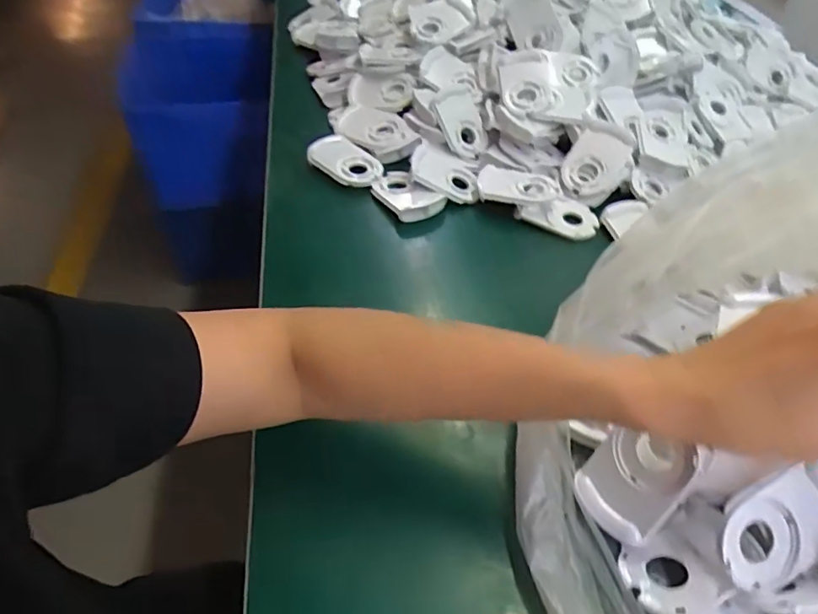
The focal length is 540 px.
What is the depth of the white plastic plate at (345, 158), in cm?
58.5
